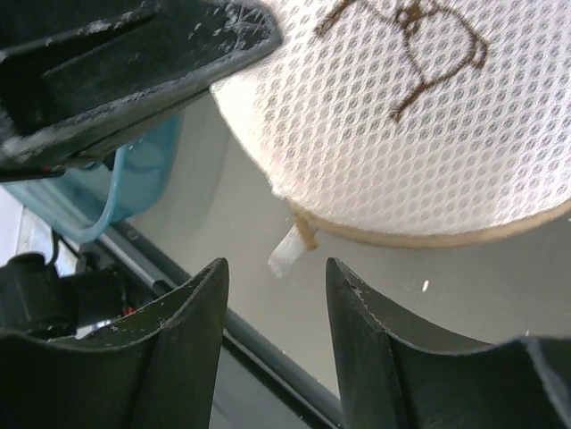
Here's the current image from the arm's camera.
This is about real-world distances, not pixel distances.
Please compute the straight-line distance between the spot at pixel column 366, row 71 and the spot at pixel column 192, row 192. Tell me briefly.

Roughly 28.3 cm.

Report the point-to-point distance between the spot at pixel column 401, row 145 and the spot at pixel column 266, row 322. Tell me briefly.

Just about 24.3 cm.

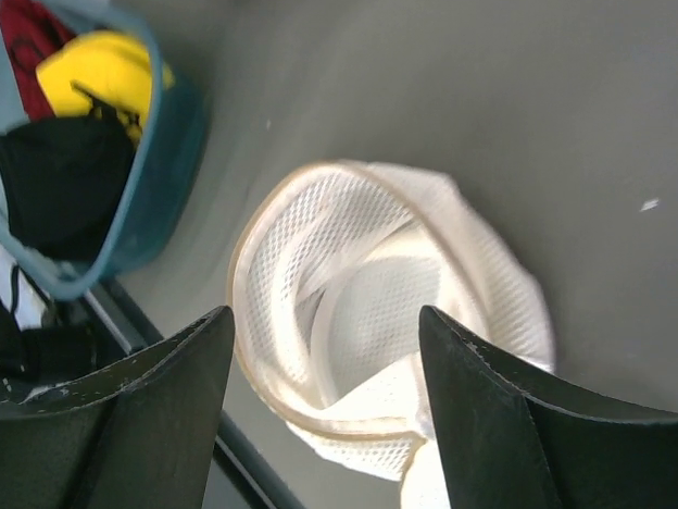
Please compute the straight-line distance between the spot at pixel column 510, row 350 and the spot at pixel column 400, row 216. Tell me briefly.

Roughly 9.7 cm.

Report the point-to-point distance between the spot at pixel column 602, row 15 and the spot at pixel column 673, row 290. Tell me briefly.

Just about 15.9 cm.

